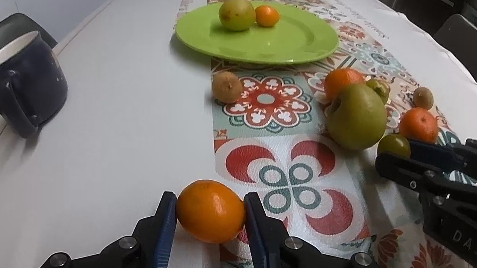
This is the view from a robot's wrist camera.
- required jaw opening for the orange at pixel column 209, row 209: 34 millimeters
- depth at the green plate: 288 millimeters
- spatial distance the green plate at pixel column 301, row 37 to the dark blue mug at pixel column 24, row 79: 334 millimeters
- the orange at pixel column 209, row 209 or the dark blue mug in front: the orange
